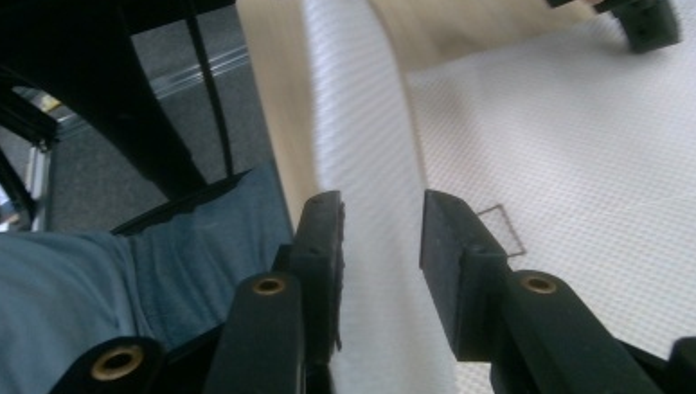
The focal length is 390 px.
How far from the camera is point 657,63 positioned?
26.1cm

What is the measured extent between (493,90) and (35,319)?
0.364 metres

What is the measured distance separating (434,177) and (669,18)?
0.566 feet

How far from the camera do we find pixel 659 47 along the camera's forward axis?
0.825 ft

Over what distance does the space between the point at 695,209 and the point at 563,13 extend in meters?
0.166

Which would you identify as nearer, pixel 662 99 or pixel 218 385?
pixel 218 385

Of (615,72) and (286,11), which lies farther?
(286,11)

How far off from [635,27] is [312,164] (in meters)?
0.229

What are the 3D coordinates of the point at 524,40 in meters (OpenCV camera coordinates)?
(0.131, -0.116, 0.288)

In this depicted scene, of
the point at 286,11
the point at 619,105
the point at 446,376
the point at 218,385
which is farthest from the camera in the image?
the point at 286,11

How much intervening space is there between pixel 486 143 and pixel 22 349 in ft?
1.130

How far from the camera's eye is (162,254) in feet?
1.075

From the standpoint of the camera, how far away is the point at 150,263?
0.325 meters

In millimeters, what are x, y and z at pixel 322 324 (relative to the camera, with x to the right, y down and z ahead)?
(-5, 25, 77)

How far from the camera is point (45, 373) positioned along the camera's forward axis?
0.258 meters

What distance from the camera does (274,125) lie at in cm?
29.6

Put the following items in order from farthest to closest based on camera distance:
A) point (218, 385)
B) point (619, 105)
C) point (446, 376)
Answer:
point (619, 105) → point (446, 376) → point (218, 385)

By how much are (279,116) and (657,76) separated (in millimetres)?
261

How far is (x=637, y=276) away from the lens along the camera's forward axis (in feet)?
0.687

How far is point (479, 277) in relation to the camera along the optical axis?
7.4cm

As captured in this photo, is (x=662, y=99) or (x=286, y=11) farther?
(x=286, y=11)

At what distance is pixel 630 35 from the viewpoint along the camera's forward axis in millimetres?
254

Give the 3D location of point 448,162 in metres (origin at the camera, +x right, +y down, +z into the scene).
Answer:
(0.067, -0.023, 0.260)
